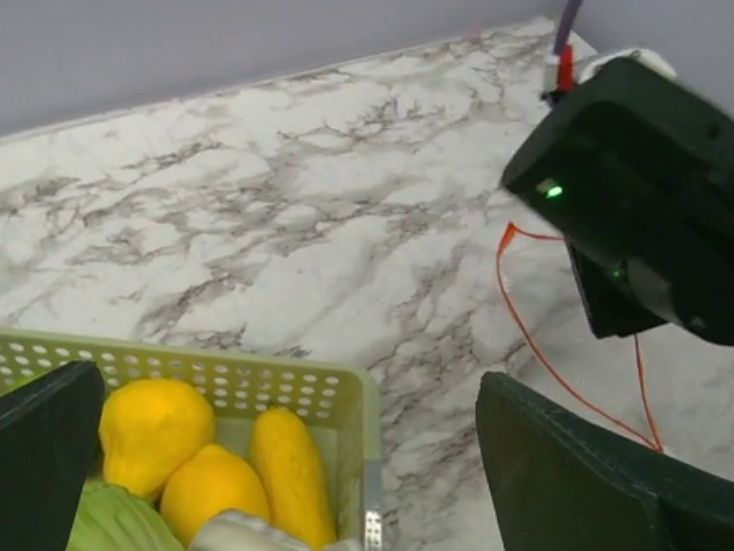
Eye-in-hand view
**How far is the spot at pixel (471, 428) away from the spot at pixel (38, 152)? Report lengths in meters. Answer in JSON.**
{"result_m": 0.471}

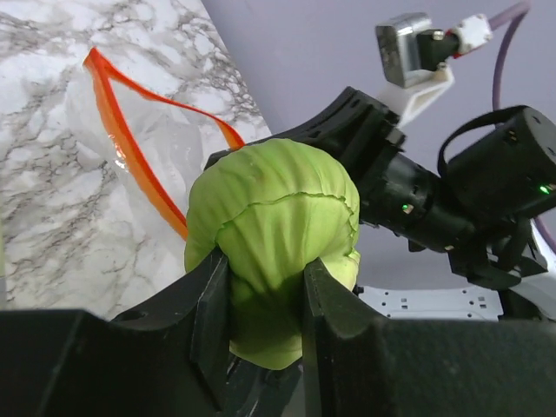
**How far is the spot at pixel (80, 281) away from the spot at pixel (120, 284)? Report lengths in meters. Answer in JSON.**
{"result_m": 0.044}

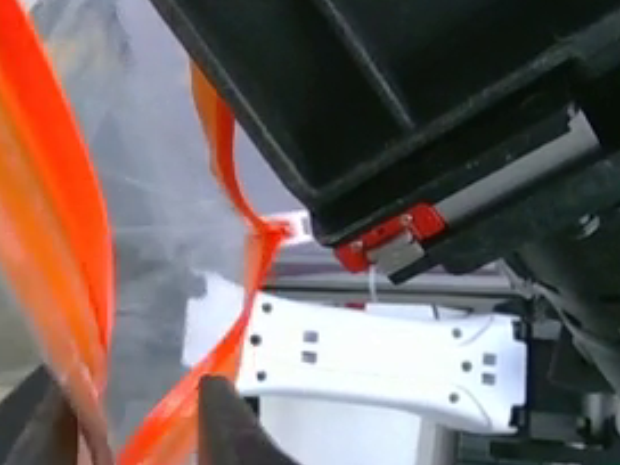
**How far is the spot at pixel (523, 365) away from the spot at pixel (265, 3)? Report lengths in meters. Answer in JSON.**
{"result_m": 0.380}

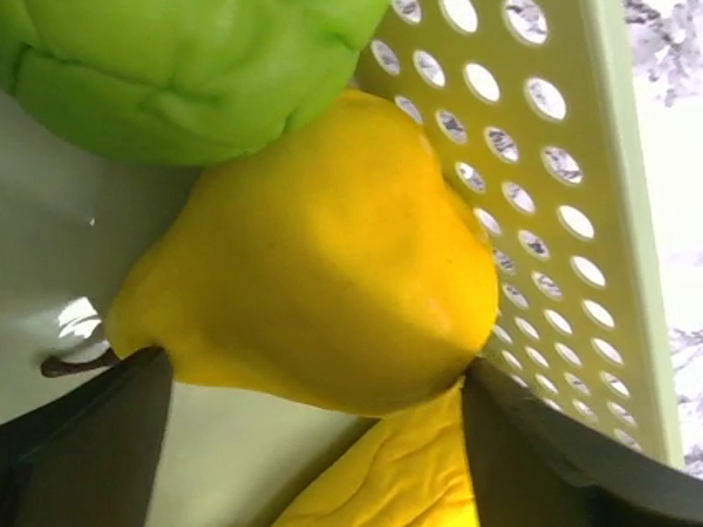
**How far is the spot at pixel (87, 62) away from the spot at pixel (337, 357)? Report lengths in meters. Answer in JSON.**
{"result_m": 0.068}

